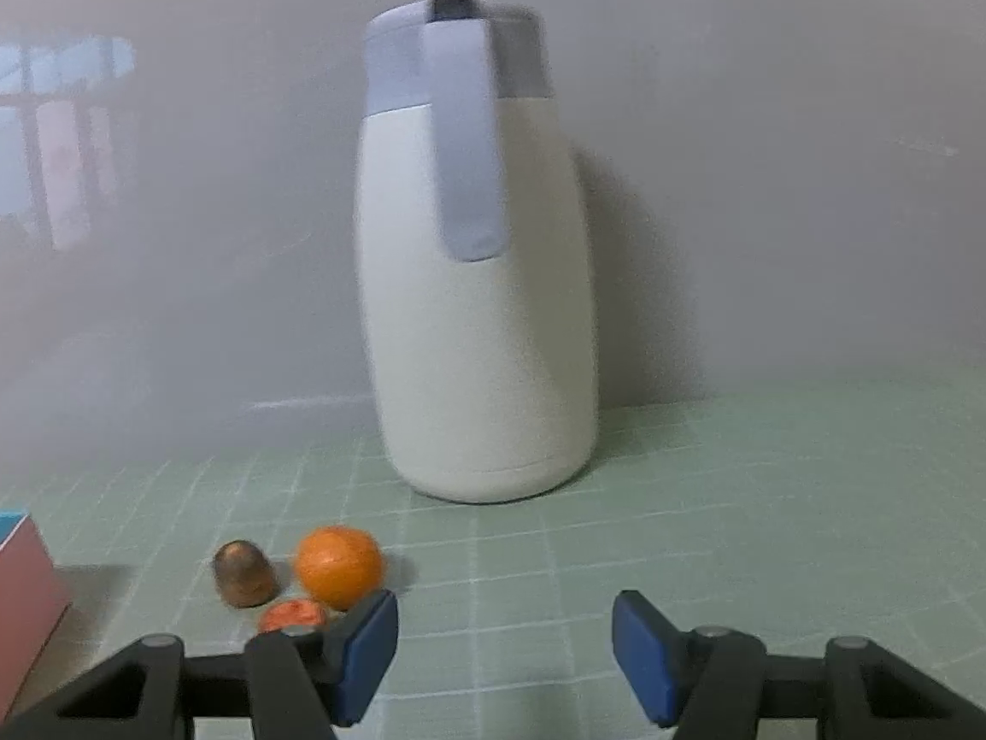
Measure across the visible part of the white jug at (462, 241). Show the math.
Physical size ≈ 12.0 cm
Edge pixels: (357, 251), (584, 230)
Size in pixels = √((584 − 357)² + (251 − 230)²) = 228 px
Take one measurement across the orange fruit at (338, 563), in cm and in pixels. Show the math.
Physical size ≈ 3.9 cm
Edge pixels: (304, 588), (374, 538)
Size in pixels = √((374 − 304)² + (588 − 538)²) = 86 px
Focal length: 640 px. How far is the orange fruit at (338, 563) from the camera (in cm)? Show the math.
Depth = focal length × physical size ÷ size in pixels = 640 × 3.9 ÷ 86 = 29.0 cm
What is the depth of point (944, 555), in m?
0.27
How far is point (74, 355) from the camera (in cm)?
44.0
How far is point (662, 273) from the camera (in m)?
0.43
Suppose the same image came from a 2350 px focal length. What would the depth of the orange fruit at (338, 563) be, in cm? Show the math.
Depth = focal length × physical size ÷ size in pixels = 2350 × 3.9 ÷ 86 = 106.6 cm
